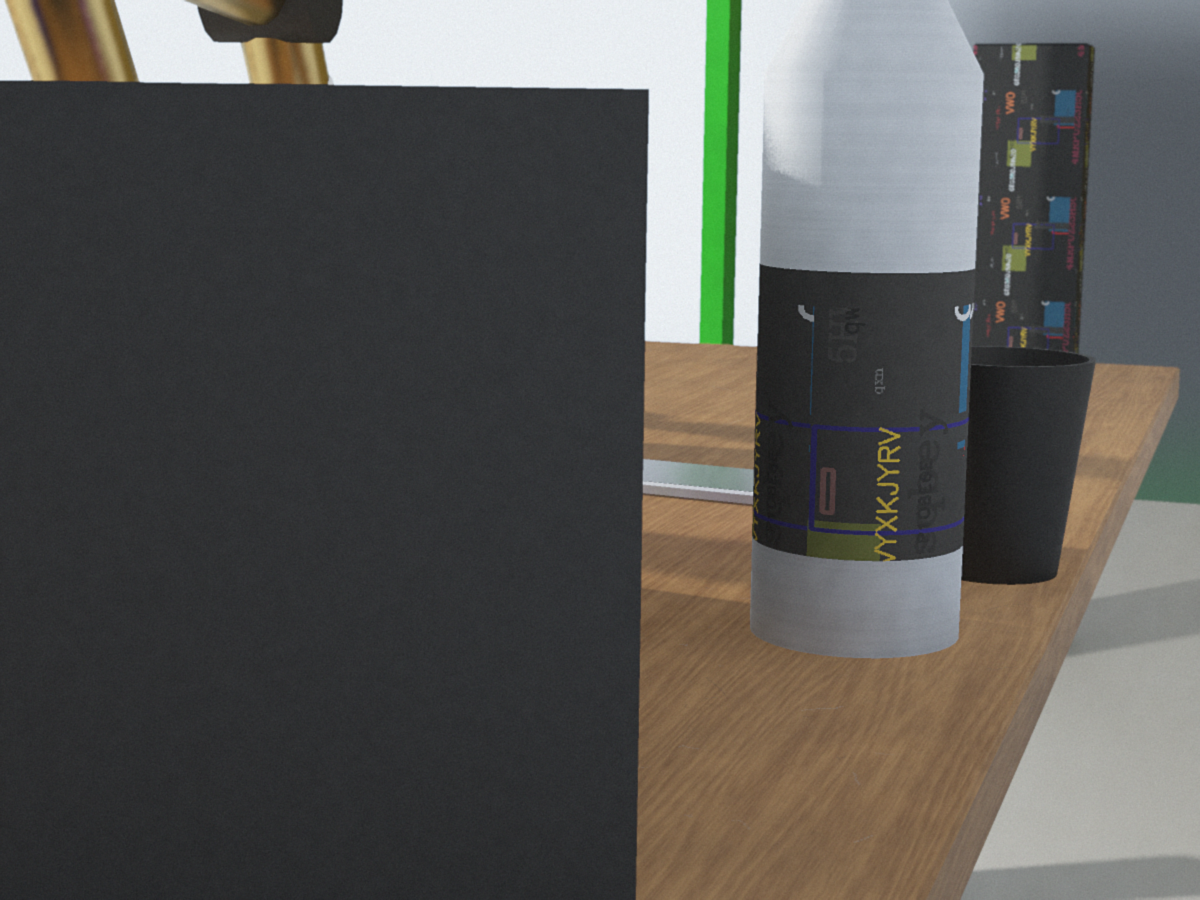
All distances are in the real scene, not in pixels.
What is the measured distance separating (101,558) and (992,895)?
7.006 ft

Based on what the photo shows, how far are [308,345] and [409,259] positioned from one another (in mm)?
35

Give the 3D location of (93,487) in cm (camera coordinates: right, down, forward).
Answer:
(-13.3, 1.0, 51.5)

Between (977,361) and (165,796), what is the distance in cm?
55.2

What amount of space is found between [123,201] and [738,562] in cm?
50.7

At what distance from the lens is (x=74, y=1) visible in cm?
102.5

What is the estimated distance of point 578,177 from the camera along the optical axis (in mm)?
505

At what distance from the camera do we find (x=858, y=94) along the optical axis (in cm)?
75.3

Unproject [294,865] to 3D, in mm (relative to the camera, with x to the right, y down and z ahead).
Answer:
(-83, 113, 534)

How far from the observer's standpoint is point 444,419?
20.26 inches

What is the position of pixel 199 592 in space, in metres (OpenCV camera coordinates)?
(-0.107, 0.038, 0.521)

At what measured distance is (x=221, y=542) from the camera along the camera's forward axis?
519mm

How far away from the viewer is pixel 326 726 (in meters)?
0.528

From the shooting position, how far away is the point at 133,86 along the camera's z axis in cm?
49.9

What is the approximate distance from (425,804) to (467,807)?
0.038 ft

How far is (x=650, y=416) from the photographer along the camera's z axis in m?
1.433

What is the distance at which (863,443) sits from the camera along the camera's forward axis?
774 millimetres

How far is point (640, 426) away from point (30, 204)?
0.550ft

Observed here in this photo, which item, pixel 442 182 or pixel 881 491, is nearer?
pixel 442 182
